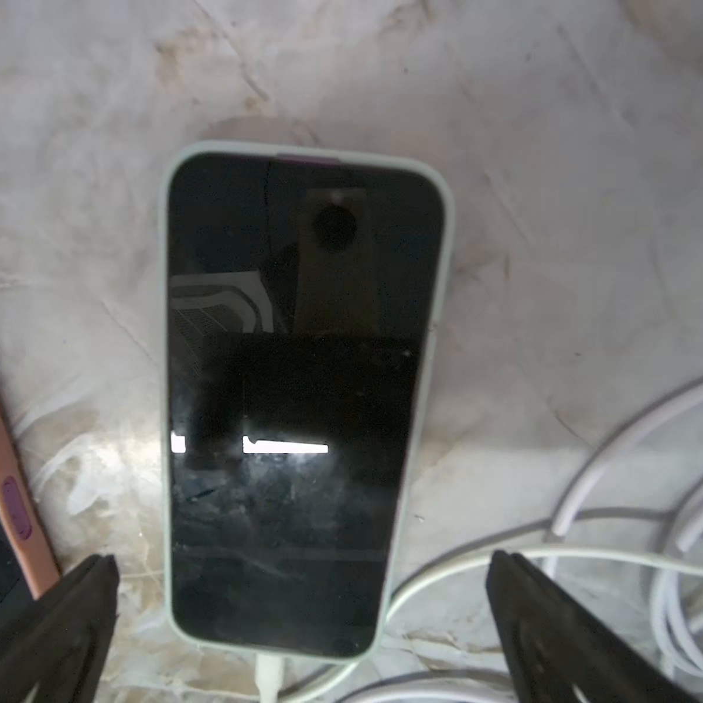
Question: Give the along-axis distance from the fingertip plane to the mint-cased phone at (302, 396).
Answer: About 3.0 cm along the axis.

